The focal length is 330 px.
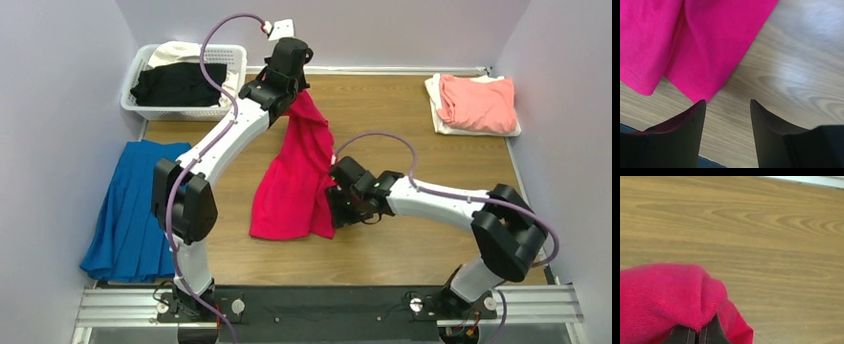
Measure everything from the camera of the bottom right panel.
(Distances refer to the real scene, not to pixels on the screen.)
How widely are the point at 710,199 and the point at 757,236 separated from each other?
8.2 cm

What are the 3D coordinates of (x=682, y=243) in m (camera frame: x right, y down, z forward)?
(-0.064, -0.021, 0.419)

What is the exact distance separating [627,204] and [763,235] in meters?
0.182

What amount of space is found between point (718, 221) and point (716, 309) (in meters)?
0.326

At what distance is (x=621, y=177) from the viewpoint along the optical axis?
0.427 m

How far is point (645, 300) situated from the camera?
11.9 cm

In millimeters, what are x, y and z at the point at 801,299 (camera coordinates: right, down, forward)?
(91, 52, 436)

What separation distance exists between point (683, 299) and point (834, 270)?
378mm

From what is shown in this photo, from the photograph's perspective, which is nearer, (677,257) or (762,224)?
(677,257)

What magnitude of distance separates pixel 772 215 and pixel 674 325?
1.199ft

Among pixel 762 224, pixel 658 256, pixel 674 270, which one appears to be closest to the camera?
pixel 674 270

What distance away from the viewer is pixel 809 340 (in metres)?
0.420

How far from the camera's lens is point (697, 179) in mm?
454

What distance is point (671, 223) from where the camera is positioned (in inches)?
16.70

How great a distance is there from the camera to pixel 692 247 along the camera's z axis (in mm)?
421

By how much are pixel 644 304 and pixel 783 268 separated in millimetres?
340

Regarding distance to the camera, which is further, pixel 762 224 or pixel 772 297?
pixel 762 224

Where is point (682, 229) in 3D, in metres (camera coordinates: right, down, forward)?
(-0.064, -0.039, 0.425)

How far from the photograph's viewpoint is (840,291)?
45.4cm

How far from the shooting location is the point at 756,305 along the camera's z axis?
1.369 ft

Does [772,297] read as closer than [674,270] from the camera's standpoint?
No

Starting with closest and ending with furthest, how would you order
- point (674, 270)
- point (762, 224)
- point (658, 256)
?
point (674, 270) < point (658, 256) < point (762, 224)

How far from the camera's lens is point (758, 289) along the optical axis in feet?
1.394
